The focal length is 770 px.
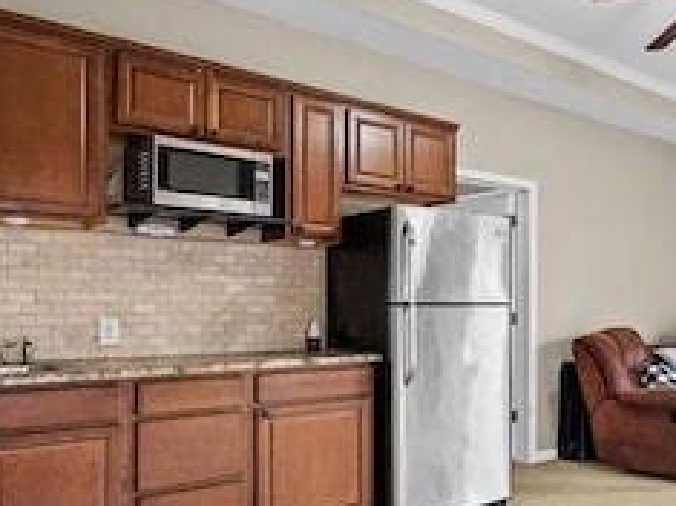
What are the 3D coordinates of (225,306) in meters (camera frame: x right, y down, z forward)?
(-0.50, 0.28, 4.13)

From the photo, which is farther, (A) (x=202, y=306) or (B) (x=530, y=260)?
(B) (x=530, y=260)

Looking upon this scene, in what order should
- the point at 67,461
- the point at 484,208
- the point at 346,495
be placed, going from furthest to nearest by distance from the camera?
1. the point at 484,208
2. the point at 346,495
3. the point at 67,461

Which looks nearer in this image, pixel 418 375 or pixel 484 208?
pixel 418 375

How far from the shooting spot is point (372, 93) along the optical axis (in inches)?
181

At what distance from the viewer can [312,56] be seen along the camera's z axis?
4417 mm

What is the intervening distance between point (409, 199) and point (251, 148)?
97 cm

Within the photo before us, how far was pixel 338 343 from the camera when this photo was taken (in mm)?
4320

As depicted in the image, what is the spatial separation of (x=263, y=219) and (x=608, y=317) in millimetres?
3124

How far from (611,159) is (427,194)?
2.16 m

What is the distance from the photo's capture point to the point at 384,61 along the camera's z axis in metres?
4.67

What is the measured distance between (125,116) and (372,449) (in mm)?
1863

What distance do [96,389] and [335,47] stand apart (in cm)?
225

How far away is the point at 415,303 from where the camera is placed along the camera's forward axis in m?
3.92

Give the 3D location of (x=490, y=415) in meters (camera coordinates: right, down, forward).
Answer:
(0.84, 0.90, 4.12)

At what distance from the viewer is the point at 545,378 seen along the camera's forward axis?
532 cm

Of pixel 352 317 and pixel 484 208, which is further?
pixel 484 208

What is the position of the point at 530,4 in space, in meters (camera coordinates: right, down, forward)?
(1.08, -1.39, 4.23)

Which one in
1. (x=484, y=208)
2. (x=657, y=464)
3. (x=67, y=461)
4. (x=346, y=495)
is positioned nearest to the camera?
(x=67, y=461)

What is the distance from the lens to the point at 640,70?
5164 mm

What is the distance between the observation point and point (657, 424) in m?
4.59

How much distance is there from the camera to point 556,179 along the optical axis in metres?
5.48

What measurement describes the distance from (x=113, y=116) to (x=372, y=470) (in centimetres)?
196
